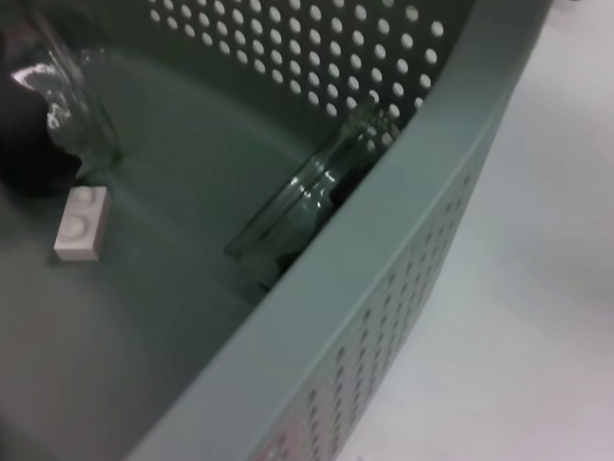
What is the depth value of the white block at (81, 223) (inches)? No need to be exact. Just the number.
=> 10
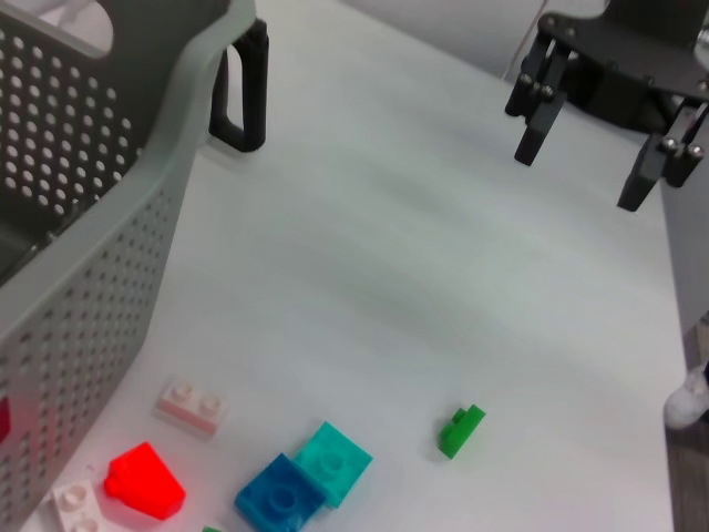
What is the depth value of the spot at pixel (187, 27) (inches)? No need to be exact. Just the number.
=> 11
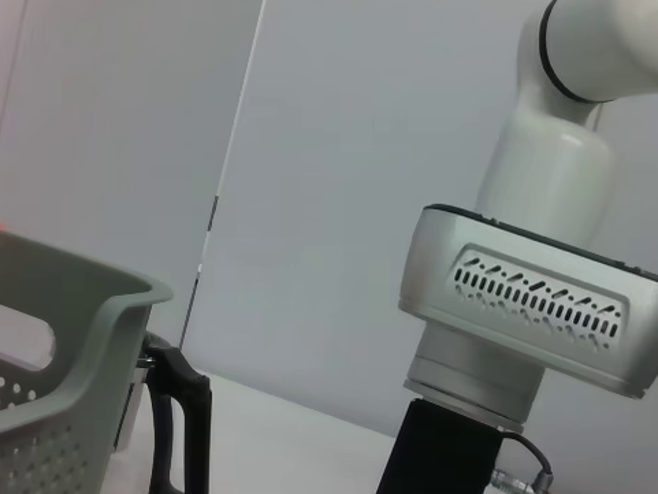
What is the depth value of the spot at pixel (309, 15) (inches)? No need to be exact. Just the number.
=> 38
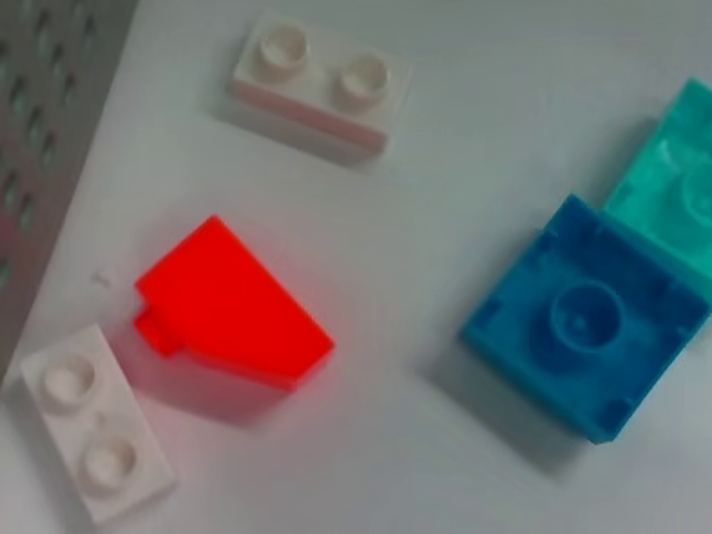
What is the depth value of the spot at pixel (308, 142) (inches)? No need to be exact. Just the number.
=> 8
